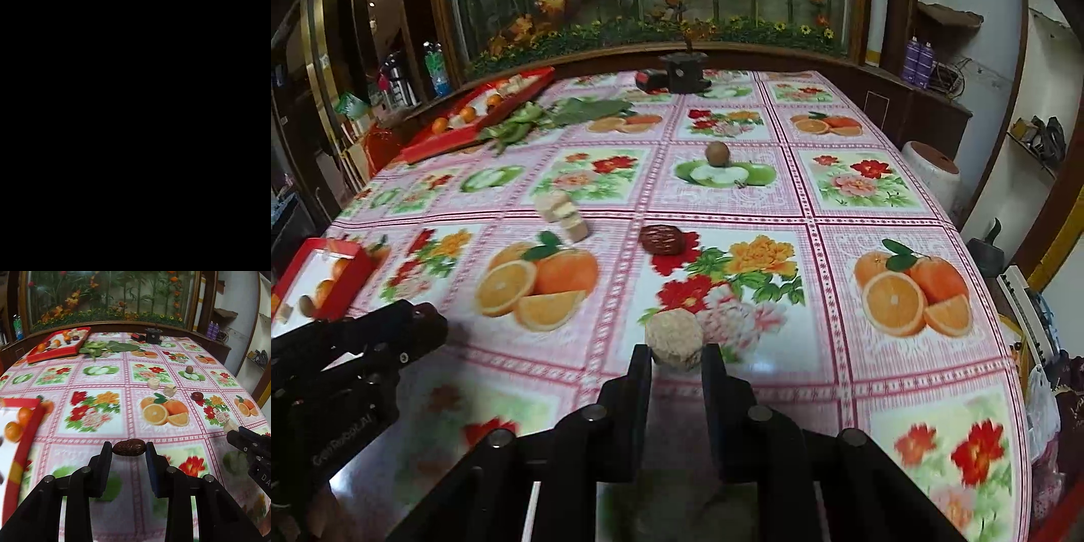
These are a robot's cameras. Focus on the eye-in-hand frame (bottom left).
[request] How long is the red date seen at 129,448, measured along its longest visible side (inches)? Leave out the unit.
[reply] 1.2
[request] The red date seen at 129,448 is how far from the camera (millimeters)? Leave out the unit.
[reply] 108
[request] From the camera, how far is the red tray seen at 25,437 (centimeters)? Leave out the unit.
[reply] 12.3
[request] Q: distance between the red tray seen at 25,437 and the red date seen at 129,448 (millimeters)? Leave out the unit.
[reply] 133
